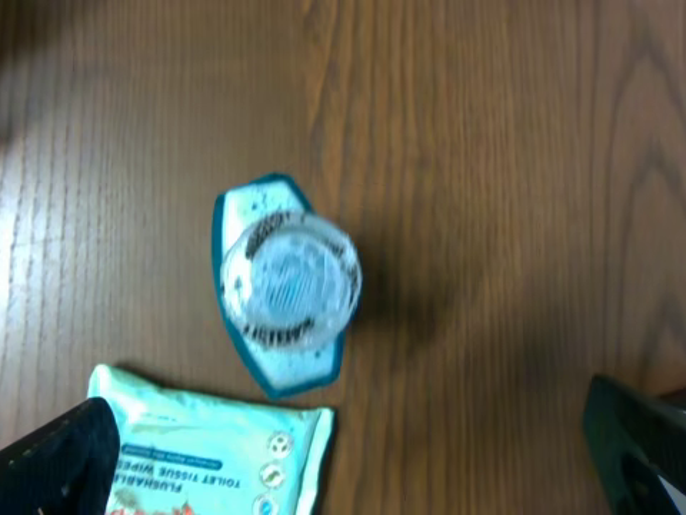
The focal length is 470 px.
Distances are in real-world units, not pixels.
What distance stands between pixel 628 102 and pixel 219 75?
0.284m

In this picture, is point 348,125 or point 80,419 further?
point 348,125

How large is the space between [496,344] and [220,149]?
8.26 inches

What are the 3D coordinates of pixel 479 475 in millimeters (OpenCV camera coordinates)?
(87, 138, 294)

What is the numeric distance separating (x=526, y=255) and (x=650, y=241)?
0.100 metres

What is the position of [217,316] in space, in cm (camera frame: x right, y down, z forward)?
(-7.1, 3.4, 26.4)

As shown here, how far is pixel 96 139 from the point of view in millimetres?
254

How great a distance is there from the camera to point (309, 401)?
0.893 ft

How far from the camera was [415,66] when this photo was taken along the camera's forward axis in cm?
29.8

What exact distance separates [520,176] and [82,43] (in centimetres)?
27.8

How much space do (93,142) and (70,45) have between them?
56 millimetres

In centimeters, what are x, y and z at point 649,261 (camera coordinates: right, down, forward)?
(21.7, 0.3, 32.9)

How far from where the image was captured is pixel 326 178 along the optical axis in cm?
28.1

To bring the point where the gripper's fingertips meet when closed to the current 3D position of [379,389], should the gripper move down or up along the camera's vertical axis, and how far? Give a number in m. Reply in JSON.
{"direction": "down", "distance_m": 0.046}

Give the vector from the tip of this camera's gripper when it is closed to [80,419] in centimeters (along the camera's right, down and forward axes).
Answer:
(-4.4, -0.6, -1.6)

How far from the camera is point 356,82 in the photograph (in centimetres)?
28.9

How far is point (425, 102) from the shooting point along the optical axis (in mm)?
298

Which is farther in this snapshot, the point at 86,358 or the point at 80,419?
the point at 86,358

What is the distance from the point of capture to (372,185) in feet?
0.943

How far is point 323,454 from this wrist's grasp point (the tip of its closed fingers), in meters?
0.189

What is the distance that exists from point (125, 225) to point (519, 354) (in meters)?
0.254

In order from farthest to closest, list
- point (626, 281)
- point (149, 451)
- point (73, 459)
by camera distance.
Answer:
point (626, 281), point (149, 451), point (73, 459)

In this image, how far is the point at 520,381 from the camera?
0.303 metres

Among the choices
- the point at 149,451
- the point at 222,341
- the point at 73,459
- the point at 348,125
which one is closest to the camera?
the point at 73,459

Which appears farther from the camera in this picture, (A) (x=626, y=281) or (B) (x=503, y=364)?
(A) (x=626, y=281)

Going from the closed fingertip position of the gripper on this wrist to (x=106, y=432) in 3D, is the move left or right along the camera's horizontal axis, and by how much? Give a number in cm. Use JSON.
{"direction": "left", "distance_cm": 4.3}

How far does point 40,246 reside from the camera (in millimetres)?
245
